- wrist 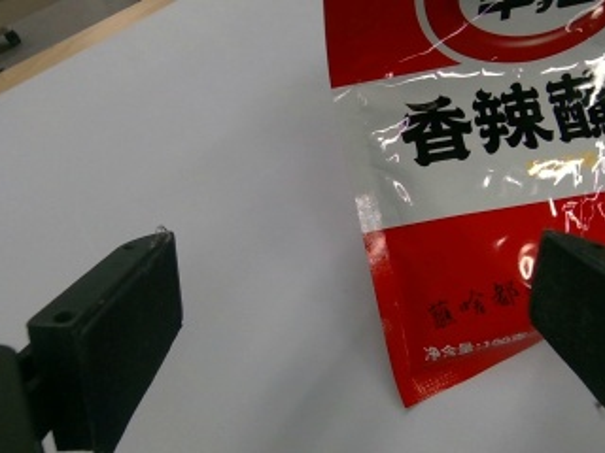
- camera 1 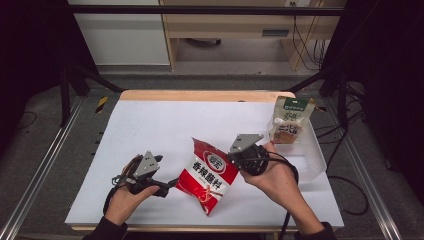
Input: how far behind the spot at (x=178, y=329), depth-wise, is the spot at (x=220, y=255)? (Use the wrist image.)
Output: About 11.4 centimetres.
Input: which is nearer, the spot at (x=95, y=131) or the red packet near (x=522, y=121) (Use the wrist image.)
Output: The red packet near (x=522, y=121).
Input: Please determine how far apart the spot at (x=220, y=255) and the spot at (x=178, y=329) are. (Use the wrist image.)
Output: About 11.5 centimetres.
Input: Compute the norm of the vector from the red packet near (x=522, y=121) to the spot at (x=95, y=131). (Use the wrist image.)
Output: About 26.8 centimetres.
